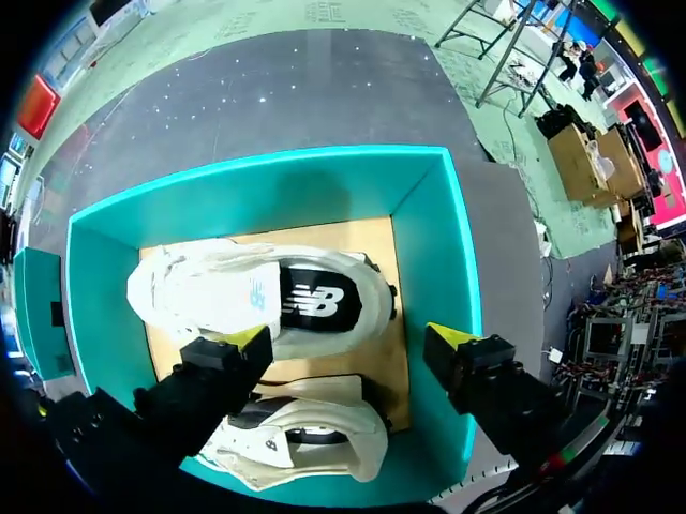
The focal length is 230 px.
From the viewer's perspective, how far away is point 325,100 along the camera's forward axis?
1179 mm

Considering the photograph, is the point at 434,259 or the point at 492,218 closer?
the point at 434,259

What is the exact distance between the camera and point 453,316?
0.461 ft

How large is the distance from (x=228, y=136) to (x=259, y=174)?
4.172 ft

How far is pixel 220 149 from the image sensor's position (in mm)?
1051

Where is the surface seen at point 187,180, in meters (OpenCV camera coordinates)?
(-0.104, -0.042, 0.115)

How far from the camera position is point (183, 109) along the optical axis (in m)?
0.965

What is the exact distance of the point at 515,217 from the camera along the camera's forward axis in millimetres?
297

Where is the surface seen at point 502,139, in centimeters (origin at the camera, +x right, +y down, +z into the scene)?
(114.8, -79.5, 127.0)

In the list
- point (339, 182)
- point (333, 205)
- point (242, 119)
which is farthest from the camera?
point (242, 119)

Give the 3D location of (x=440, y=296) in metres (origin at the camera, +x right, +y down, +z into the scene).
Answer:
(0.070, 0.038, 0.160)

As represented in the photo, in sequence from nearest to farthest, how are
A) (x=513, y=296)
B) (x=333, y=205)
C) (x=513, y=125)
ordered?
(x=333, y=205), (x=513, y=296), (x=513, y=125)

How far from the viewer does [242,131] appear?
1086 millimetres

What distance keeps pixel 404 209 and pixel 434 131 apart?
4.298ft

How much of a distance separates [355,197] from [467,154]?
1.384 m

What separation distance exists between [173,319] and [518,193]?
1.822ft

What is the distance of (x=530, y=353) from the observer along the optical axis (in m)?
0.265

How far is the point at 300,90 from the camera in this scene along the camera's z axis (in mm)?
1170

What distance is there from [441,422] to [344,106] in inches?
56.87

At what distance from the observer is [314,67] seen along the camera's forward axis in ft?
3.972

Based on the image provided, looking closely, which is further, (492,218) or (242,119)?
(242,119)

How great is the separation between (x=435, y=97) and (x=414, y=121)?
0.359 metres
